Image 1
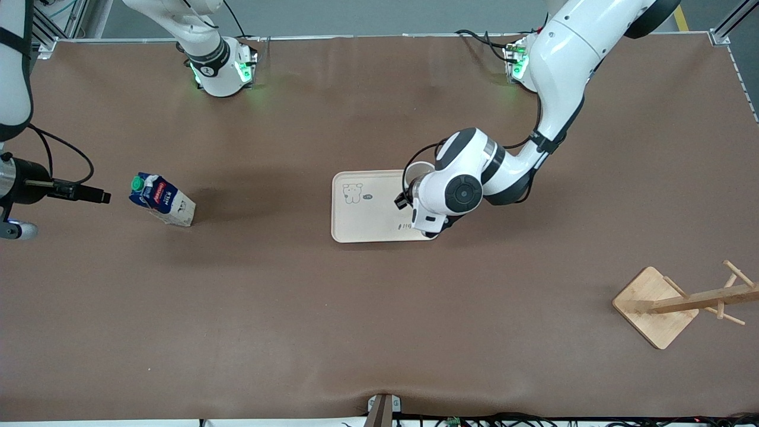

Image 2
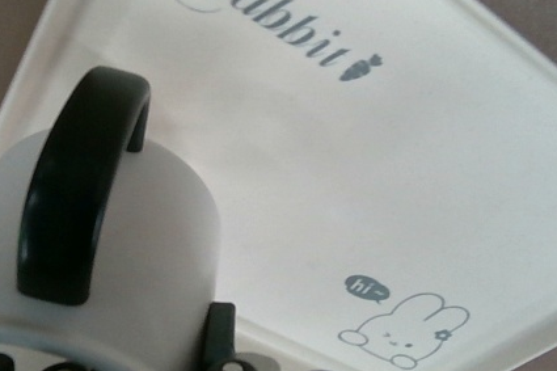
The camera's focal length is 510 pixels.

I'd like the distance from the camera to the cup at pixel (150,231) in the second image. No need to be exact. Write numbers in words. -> Five inches
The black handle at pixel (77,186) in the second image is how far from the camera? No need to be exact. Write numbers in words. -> Four inches
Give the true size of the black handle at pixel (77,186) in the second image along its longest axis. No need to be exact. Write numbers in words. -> Two inches
